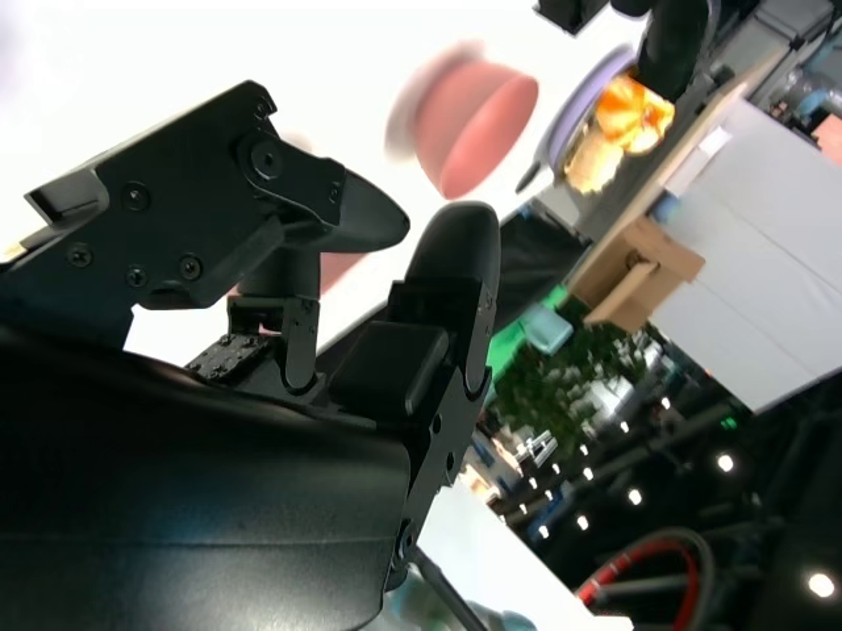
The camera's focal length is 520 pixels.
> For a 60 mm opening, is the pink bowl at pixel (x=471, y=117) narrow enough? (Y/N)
N
